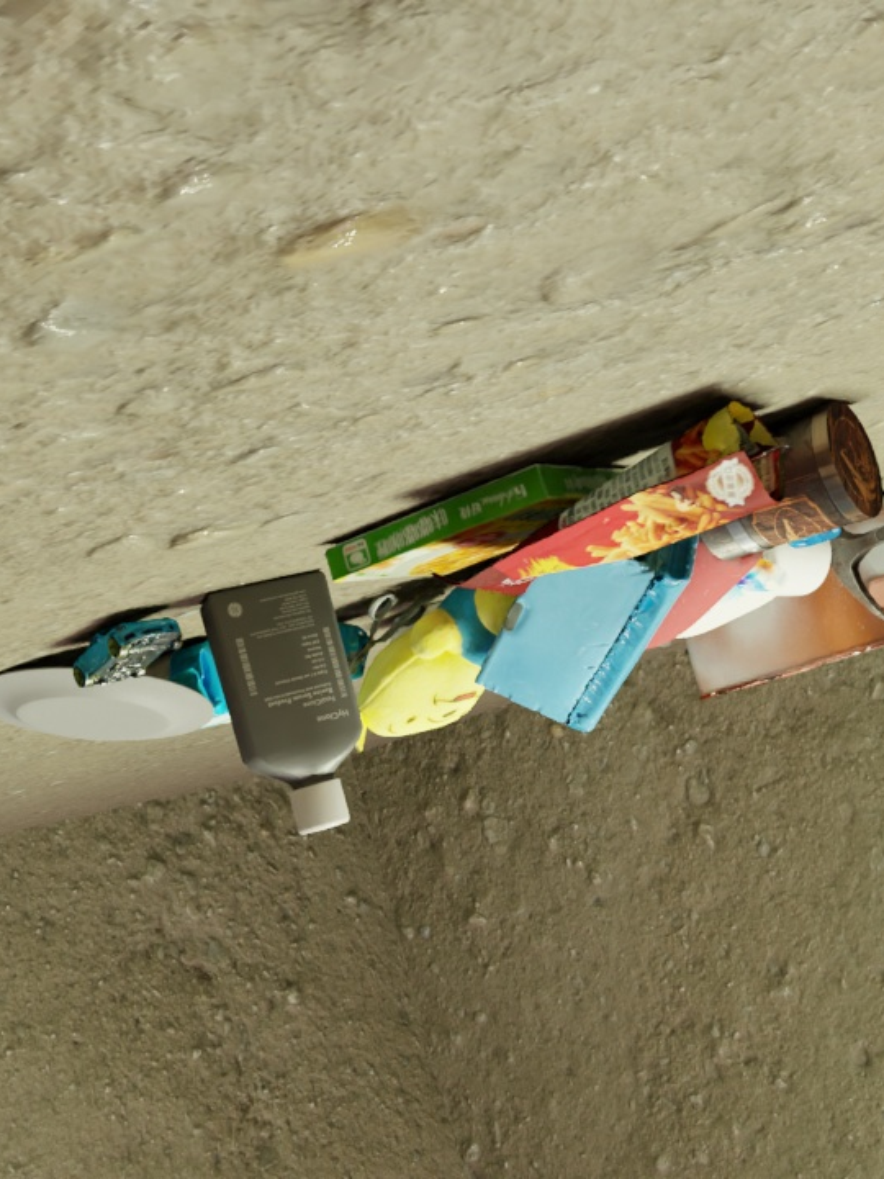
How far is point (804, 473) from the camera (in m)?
0.947
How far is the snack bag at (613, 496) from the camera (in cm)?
91.7
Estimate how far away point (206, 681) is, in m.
1.258
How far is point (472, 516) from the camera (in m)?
0.967
